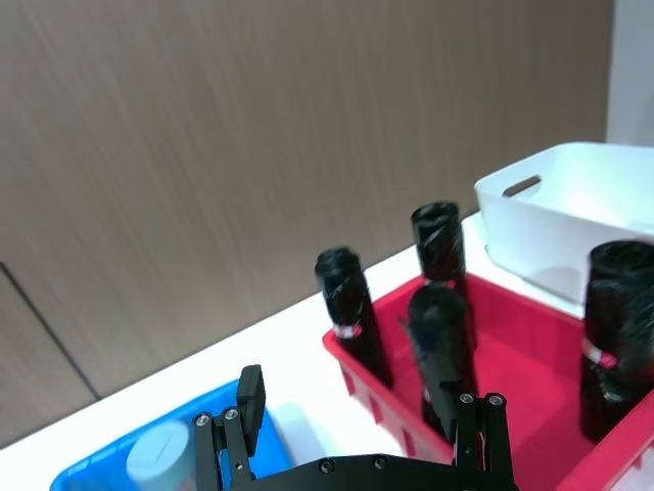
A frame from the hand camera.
The z-distance from the camera to point <404, 356> is 44.3 cm.
In this image, the depth of point <512, 383> is roughly 38.0 cm.
The distance from the camera to point <188, 116> is 46.1 cm.
Point <101, 357> lies at roughly 49.6 cm from the camera.
The vector from point <188, 116> to point <101, 357> has a length of 31.4 cm.
Point <554, 31> appears at a camera distance of 66.8 cm.
From the lens, point <259, 31> is about 46.8 cm away.
The camera sees point <247, 324> at a depth of 57.5 cm.
